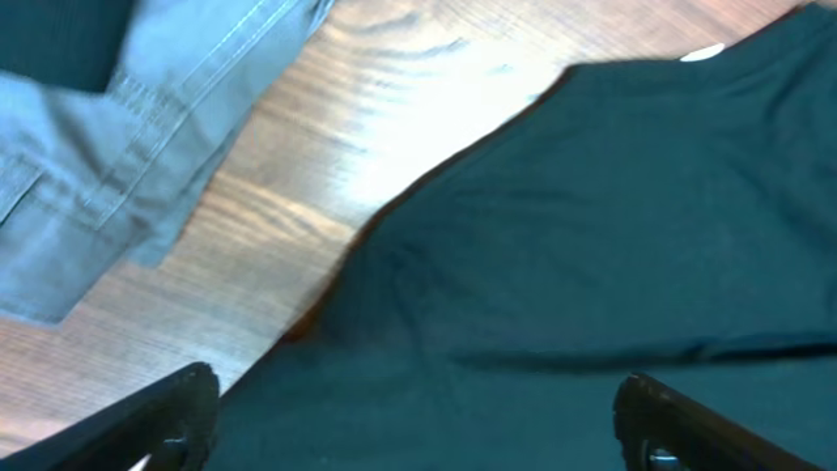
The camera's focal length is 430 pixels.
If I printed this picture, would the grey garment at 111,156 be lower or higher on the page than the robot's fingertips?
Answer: Higher.
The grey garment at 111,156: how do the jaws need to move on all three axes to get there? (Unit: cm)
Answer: 11.7 cm to the left, 2.9 cm up and 8.7 cm forward.
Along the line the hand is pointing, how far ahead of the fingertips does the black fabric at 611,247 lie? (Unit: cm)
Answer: Approx. 17.6 cm.
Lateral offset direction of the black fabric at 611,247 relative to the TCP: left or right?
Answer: Right.
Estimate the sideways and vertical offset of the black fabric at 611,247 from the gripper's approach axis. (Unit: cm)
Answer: 12.6 cm to the right and 5.7 cm down.
